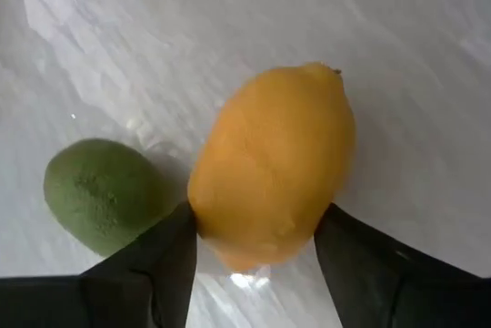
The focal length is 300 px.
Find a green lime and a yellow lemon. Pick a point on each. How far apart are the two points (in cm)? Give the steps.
Green lime: at (99, 197), depth ≈ 10.6 cm
Yellow lemon: at (272, 173), depth ≈ 8.3 cm
Gap in the image plane ≈ 6.0 cm
Depth gap = 10.6 - 8.3 = 2.3 cm
Distance = √(gap in the image plane² + depth gap²) = √(6.0² + 2.3²) = 6.4 cm
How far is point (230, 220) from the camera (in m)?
0.088
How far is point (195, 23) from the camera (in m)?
0.144
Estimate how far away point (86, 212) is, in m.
0.107
